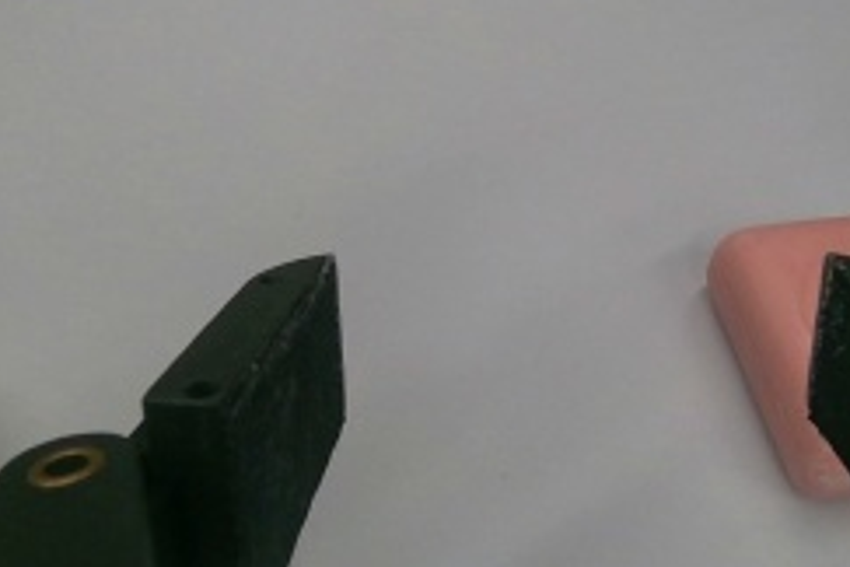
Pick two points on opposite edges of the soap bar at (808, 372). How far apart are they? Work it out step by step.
True size ≈ 7.7 cm
Opposite edges: (808, 222), (808, 495)
Size in pixels = 495 - 222 = 273 px
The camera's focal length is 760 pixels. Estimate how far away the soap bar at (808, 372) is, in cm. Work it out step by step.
Distance = focal length × true size / size in pixels = 760 × 7.7 / 273 = 21.4 cm
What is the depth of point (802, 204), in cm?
26.5
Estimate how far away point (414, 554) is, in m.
0.189
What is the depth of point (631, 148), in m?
0.277
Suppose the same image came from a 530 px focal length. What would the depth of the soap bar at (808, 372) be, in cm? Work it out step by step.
Distance = focal length × true size / size in pixels = 530 × 7.7 / 273 = 14.9 cm
